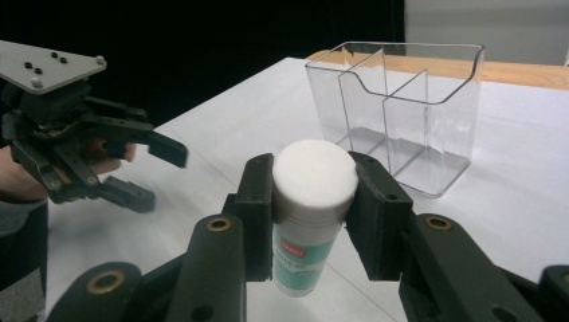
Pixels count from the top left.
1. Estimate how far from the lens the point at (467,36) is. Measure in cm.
About 153.6 centimetres.
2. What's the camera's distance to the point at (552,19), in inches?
About 50.3 inches.
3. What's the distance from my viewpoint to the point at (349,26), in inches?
About 53.8 inches.
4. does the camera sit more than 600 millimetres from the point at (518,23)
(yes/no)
Yes.
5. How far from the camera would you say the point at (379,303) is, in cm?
About 18.3 centimetres.
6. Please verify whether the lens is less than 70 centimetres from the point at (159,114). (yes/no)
No.
